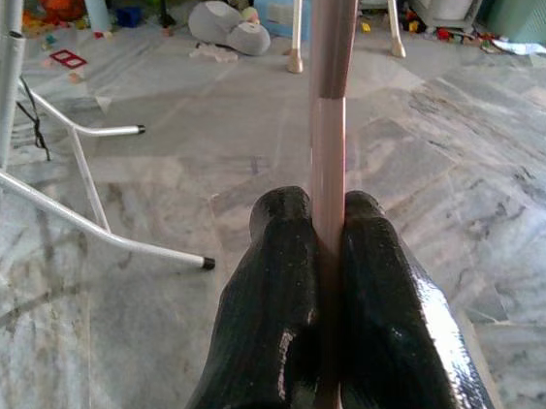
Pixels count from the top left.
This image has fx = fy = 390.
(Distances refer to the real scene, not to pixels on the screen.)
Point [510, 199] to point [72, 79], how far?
Around 1557 millimeters
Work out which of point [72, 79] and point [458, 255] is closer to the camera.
Point [458, 255]
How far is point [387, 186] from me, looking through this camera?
Around 1179 millimeters
